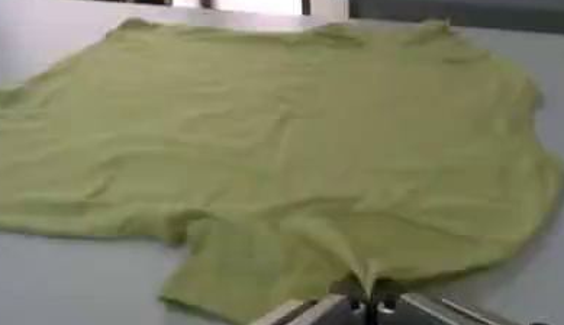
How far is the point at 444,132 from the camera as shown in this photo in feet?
1.27

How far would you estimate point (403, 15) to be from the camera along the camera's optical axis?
1.48 meters

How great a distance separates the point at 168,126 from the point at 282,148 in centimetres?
10.9

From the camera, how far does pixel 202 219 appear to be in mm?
309

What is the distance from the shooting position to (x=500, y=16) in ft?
4.41

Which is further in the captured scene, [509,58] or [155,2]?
[155,2]

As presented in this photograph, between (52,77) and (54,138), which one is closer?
(54,138)

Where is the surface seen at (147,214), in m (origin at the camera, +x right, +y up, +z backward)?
(-0.084, -0.033, -0.320)

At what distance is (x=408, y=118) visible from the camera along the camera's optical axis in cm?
41.6

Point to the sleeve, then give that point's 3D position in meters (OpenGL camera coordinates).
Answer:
(363,280), at (0.044, -0.064, -0.254)

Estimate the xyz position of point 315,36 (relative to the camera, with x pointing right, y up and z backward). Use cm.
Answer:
(4.4, 15.6, -60.9)

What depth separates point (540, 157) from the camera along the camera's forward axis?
0.34m

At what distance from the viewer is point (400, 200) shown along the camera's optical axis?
0.32 metres

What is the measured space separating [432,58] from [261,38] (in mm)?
215

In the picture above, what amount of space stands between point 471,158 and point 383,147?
0.07 meters

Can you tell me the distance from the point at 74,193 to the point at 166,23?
16.37 inches

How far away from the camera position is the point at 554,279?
24.6cm

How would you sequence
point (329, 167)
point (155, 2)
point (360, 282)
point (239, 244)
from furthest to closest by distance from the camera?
1. point (155, 2)
2. point (329, 167)
3. point (239, 244)
4. point (360, 282)
